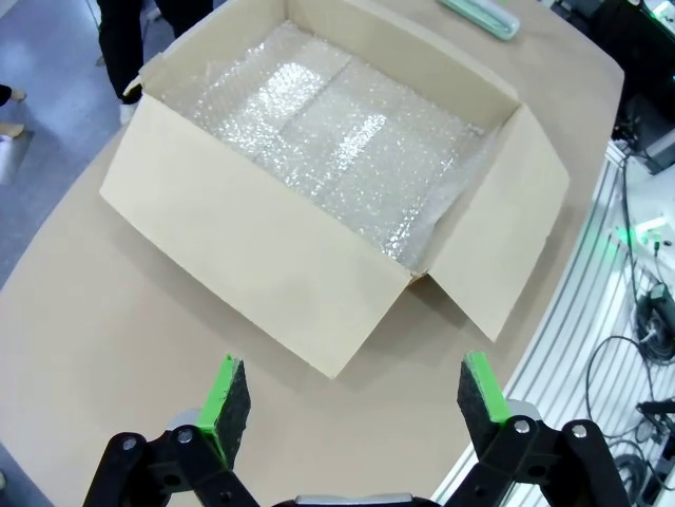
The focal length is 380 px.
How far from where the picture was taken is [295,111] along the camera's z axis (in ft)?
1.497

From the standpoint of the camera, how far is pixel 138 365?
0.378m

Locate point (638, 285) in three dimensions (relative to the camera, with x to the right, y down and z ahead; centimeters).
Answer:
(63.4, 5.5, 62.6)

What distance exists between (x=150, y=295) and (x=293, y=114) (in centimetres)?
27.8

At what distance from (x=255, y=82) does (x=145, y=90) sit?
0.156 metres

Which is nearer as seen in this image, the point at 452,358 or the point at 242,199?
the point at 242,199

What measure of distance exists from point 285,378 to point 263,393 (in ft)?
0.095

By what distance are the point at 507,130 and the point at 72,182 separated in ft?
5.076

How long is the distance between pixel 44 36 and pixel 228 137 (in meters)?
2.133

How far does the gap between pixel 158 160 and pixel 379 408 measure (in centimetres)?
35.1

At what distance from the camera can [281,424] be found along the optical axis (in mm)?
380

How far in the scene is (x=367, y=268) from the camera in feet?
1.085

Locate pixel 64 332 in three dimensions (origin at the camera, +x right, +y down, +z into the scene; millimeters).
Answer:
(-330, 88, 375)

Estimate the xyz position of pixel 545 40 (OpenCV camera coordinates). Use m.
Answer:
(0.395, -0.414, 0.565)

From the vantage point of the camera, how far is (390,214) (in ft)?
1.427

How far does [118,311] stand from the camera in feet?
1.280

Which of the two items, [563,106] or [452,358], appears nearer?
[452,358]

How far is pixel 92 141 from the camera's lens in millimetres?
1313

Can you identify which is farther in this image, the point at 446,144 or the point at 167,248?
the point at 446,144

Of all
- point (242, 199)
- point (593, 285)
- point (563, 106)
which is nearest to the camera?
point (242, 199)

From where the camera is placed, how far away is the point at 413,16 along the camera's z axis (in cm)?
53.6

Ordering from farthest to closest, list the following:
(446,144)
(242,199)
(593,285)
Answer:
(593,285), (446,144), (242,199)

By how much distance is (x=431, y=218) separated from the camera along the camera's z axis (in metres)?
0.402
